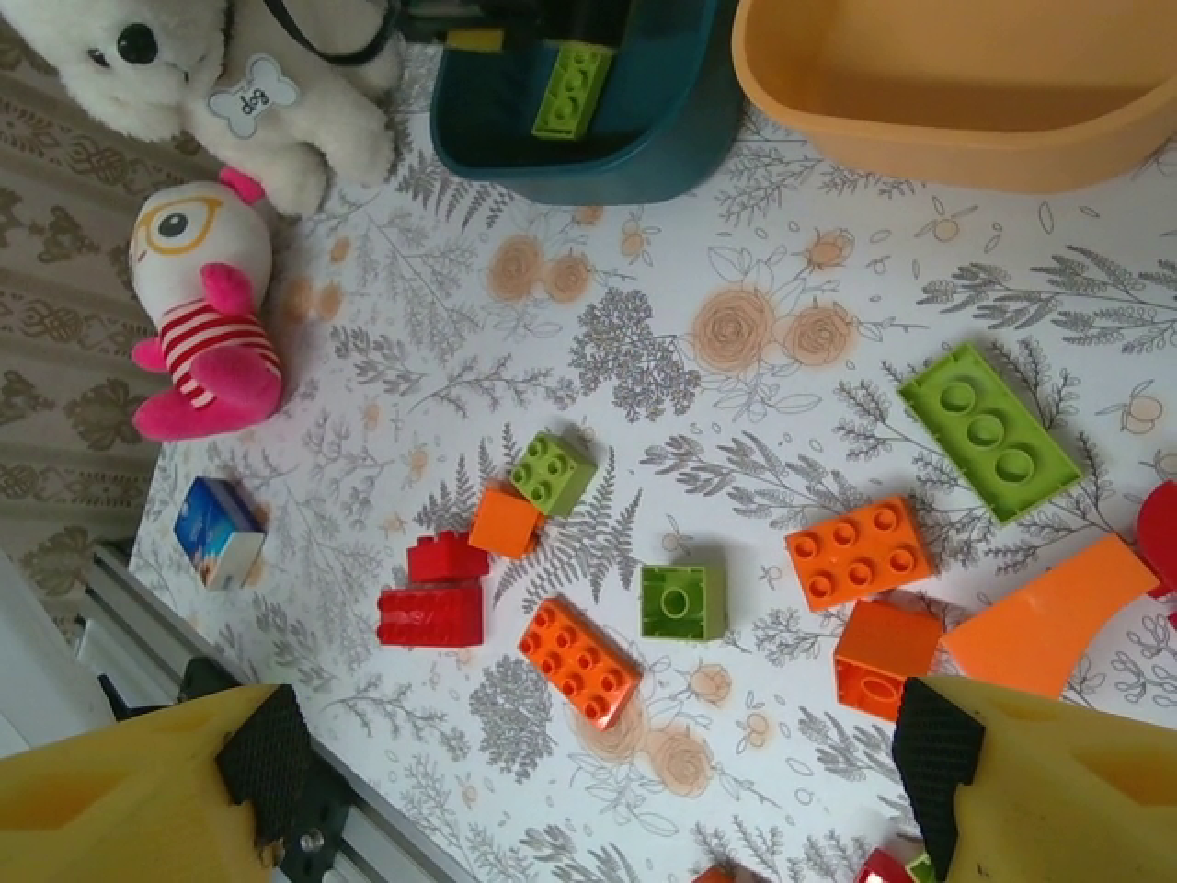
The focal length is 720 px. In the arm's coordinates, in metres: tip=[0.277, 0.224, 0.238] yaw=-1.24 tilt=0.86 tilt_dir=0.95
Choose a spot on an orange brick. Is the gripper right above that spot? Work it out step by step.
Orange brick: pixel (885, 648)
Where the gripper would land: (913, 639)
Offset right in the image: about -0.009 m
Offset up in the image: about -0.002 m
Image right, in the arm's axes = (cos(yaw), sin(yaw)) = (cos(-1.24), sin(-1.24)) = (0.325, -0.946)
Image up, in the arm's axes = (-sin(yaw), cos(yaw)) = (0.946, 0.325)
Move = offset right * image right + offset up * image up = -0.009 * (0.325, -0.946) + (-0.002) * (0.946, 0.325) = (-0.005, 0.008) m
Goal = tip + move = (0.277, 0.224) + (-0.005, 0.008) = (0.272, 0.232) m
Length of the move = sqrt((-0.005)^2 + 0.008^2) = 0.009 m
Lined up (within 0.02 m)? 0.009 < 0.02, so yes
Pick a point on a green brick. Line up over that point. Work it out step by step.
Green brick: pixel (1003, 451)
Where the gripper would land: (913, 639)
Offset right in the image: about 0.036 m
Offset up in the image: about 0.066 m
Image right, in the arm's axes = (cos(yaw), sin(yaw)) = (cos(-1.24), sin(-1.24)) = (0.325, -0.946)
Image up, in the arm's axes = (-sin(yaw), cos(yaw)) = (0.946, 0.325)
Move = offset right * image right + offset up * image up = 0.036 * (0.325, -0.946) + 0.066 * (0.946, 0.325) = (0.074, -0.013) m
Goal = tip + move = (0.277, 0.224) + (0.074, -0.013) = (0.351, 0.211) m
Length of the move = sqrt(0.074^2 + (-0.013)^2) = 0.075 m
Lined up already (within 0.02 m)? 0.075 >= 0.02, so no
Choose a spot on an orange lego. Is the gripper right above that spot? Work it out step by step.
Orange lego: pixel (571, 652)
Where the gripper would land: (913, 639)
Offset right in the image: about -0.160 m
Offset up in the image: about -0.006 m
Image right, in the arm's axes = (cos(yaw), sin(yaw)) = (cos(-1.24), sin(-1.24)) = (0.325, -0.946)
Image up, in the arm's axes = (-sin(yaw), cos(yaw)) = (0.946, 0.325)
Move = offset right * image right + offset up * image up = -0.160 * (0.325, -0.946) + (-0.006) * (0.946, 0.325) = (-0.058, 0.149) m
Goal = tip + move = (0.277, 0.224) + (-0.058, 0.149) = (0.219, 0.373) m
Length of the move = sqrt((-0.058)^2 + 0.149^2) = 0.160 m
Lined up (within 0.02 m)? 0.160 >= 0.02, so no
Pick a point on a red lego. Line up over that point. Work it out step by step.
Red lego: pixel (438, 560)
Where the gripper would land: (913, 639)
Offset right in the image: about -0.230 m
Offset up in the image: about 0.041 m
Image right, in the arm's axes = (cos(yaw), sin(yaw)) = (cos(-1.24), sin(-1.24)) = (0.325, -0.946)
Image up, in the arm's axes = (-sin(yaw), cos(yaw)) = (0.946, 0.325)
Move = offset right * image right + offset up * image up = -0.230 * (0.325, -0.946) + 0.041 * (0.946, 0.325) = (-0.036, 0.231) m
Goal = tip + move = (0.277, 0.224) + (-0.036, 0.231) = (0.241, 0.455) m
Length of the move = sqrt((-0.036)^2 + 0.231^2) = 0.234 m
Lined up already (within 0.02 m)? 0.234 >= 0.02, so no
